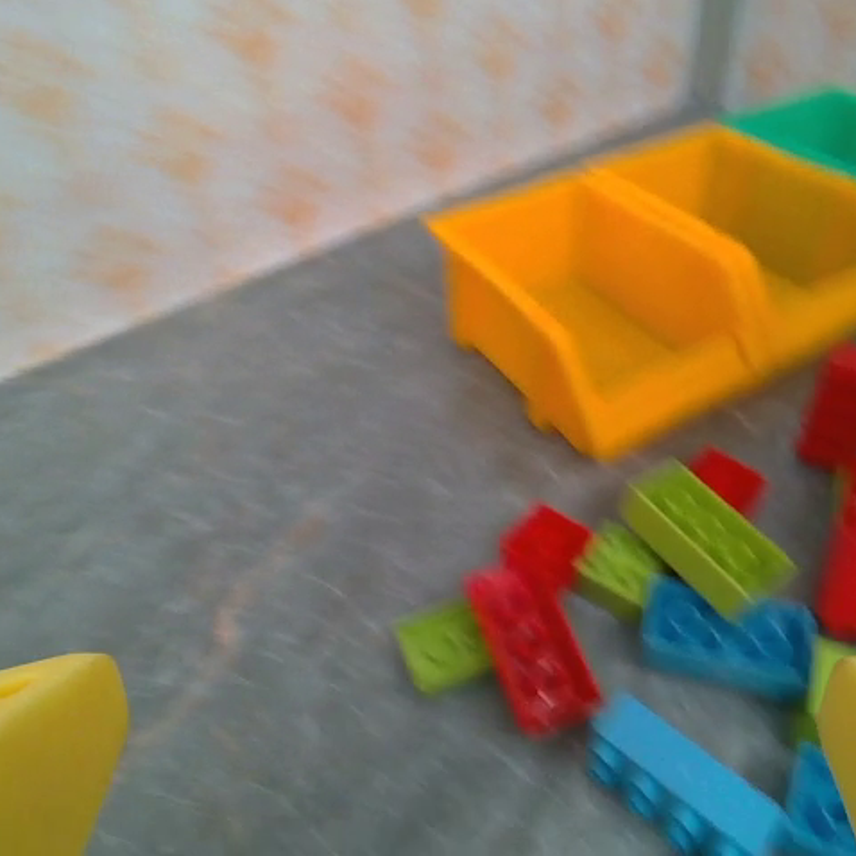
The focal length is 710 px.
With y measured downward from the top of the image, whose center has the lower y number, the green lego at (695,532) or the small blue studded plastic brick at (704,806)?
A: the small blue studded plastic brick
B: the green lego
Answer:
B
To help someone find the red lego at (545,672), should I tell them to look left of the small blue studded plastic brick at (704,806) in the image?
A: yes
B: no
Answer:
A
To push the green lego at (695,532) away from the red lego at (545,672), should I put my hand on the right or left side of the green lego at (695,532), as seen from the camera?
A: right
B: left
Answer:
B
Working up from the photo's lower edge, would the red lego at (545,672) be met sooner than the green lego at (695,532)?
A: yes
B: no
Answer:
A
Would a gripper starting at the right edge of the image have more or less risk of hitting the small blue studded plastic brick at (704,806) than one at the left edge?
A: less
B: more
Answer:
B
